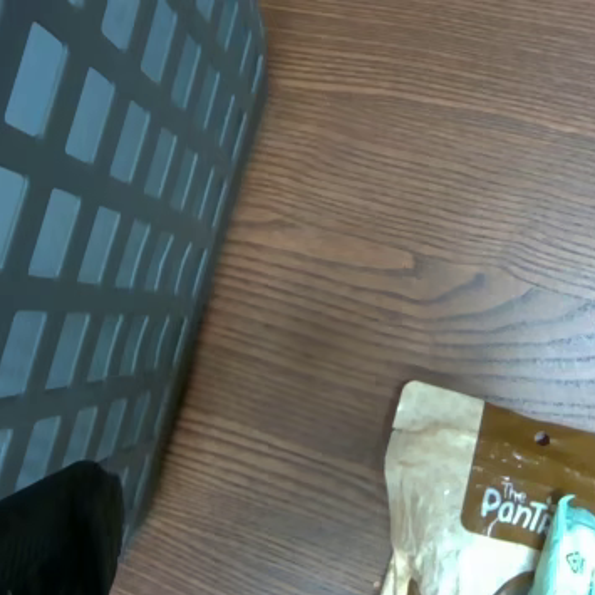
Question: What translation of the gripper, in its own frame, lands the fingertips on the grey basket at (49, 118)? I need it in mm.
Answer: left: 86, up: 53, forward: 79

Question: Does reaching the brown snack bag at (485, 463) mean moving the hand left or right?
Answer: right

Question: Please estimate how far the brown snack bag lies ahead of the gripper tips along its pointing axis. I need it in mm. Just the number.
Answer: 141

